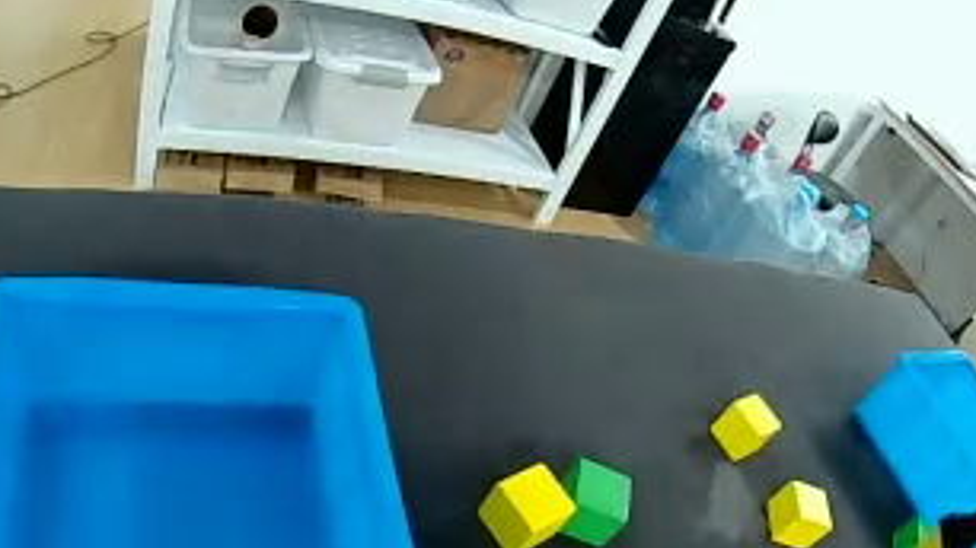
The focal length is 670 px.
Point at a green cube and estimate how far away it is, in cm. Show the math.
Pixel: (601, 492)
Edge pixels: (598, 463), (598, 546)
Size in the image = 546 - 463 = 83 px
Actual size ~ 4.3 cm
Depth = focal length * actual size / size in the image = 670 * 4.3 / 83 = 34.7 cm
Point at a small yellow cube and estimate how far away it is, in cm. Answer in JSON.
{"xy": [802, 514], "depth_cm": 38.2}
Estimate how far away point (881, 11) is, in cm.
213.1
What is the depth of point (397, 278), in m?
0.42
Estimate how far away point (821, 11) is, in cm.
210.2
